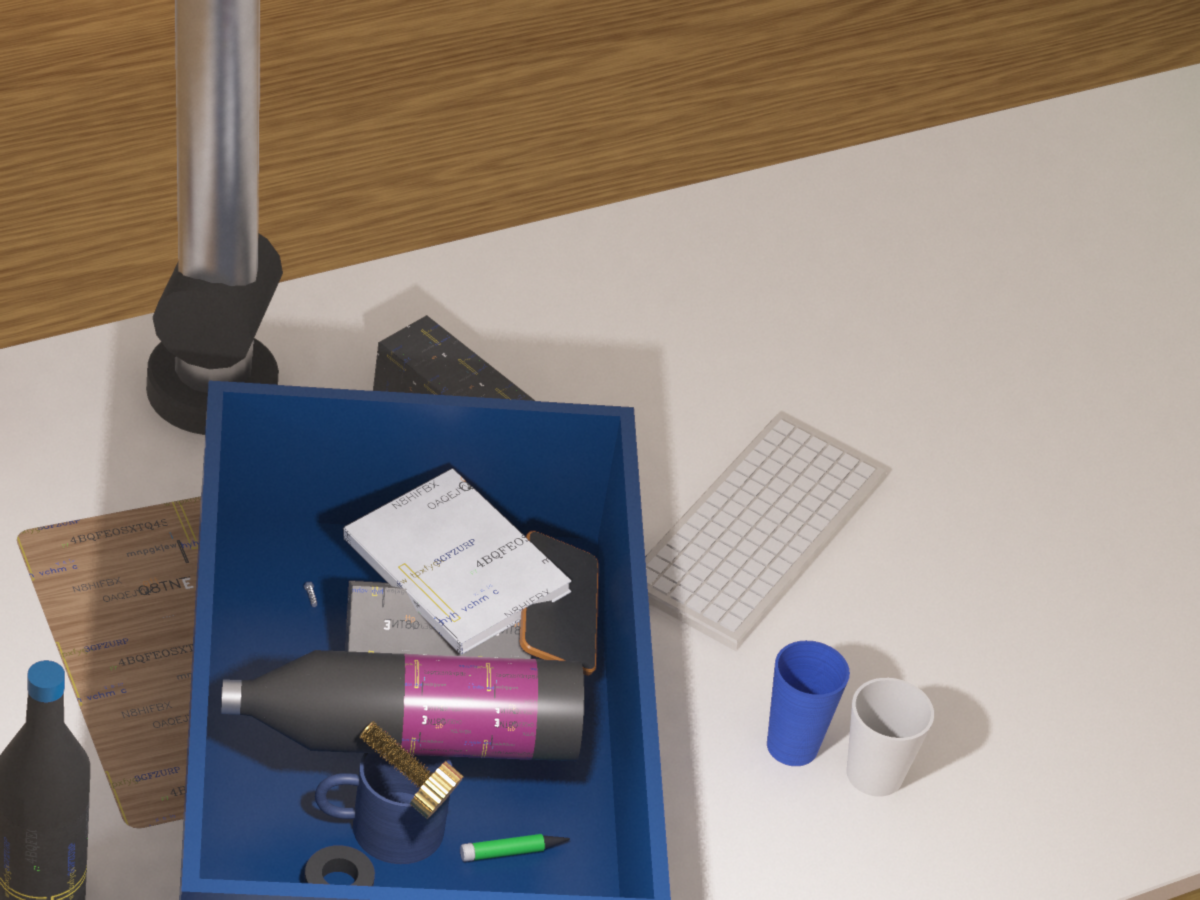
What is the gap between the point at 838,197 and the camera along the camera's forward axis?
3.770m

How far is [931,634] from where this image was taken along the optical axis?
3311mm

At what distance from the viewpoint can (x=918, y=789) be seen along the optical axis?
3.167 m

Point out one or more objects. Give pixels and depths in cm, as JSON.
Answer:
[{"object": "bottle", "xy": [420, 703], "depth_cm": 294.9}, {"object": "cup", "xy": [804, 700], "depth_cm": 309.0}]

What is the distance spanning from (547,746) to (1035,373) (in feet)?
2.871

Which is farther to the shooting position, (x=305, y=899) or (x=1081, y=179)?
(x=1081, y=179)

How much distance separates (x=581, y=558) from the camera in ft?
10.422

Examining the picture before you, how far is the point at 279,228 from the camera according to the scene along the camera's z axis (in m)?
4.705

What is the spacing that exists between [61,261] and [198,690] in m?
1.787

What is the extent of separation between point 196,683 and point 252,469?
1.241 ft

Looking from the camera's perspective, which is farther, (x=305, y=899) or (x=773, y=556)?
(x=773, y=556)

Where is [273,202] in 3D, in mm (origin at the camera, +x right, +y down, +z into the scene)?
(-452, -343, 4742)

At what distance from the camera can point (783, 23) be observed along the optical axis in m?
5.189

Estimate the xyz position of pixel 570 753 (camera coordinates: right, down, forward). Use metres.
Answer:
(-0.026, 0.264, 2.980)

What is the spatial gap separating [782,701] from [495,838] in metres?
0.289

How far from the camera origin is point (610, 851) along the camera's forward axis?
3063 millimetres

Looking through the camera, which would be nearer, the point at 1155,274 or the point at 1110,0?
the point at 1155,274

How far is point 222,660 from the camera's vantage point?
3166 millimetres
